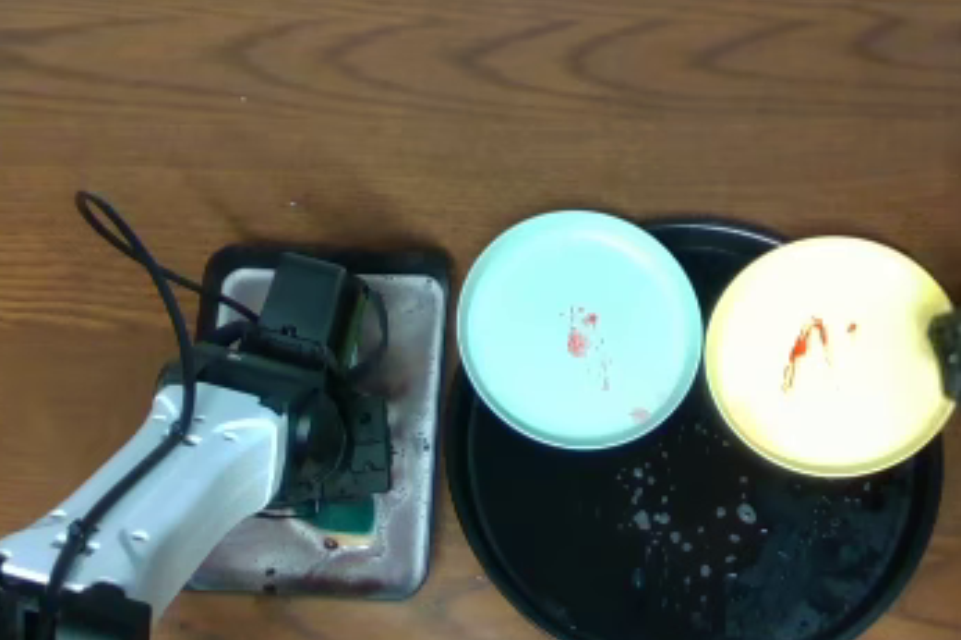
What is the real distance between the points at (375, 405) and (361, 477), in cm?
4.8
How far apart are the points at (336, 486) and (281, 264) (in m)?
0.168
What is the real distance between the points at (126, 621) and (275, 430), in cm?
18.0
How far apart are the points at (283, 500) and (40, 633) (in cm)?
34.8
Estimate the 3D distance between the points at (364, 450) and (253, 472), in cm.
21.4
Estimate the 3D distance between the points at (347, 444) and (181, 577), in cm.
25.4
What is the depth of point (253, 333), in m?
0.708
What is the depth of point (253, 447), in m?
0.598
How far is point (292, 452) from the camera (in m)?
0.654
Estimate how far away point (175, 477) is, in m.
0.548
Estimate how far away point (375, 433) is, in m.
0.818
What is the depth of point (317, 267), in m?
0.711
